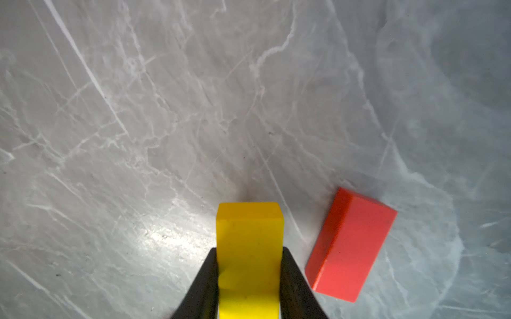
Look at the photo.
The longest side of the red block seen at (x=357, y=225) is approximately 6.1 centimeters.
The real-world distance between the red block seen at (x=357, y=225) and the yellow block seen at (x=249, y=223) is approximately 6.8 centimeters.
